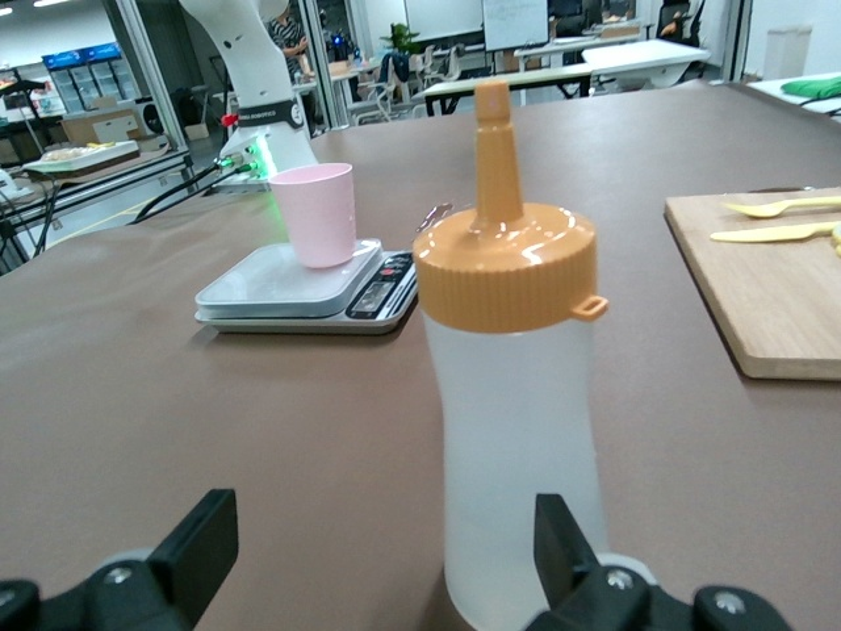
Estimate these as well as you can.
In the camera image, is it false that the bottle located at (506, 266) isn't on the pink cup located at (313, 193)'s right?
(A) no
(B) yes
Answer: (B) yes
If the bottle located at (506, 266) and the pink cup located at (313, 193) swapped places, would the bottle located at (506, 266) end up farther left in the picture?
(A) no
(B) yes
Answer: (B) yes
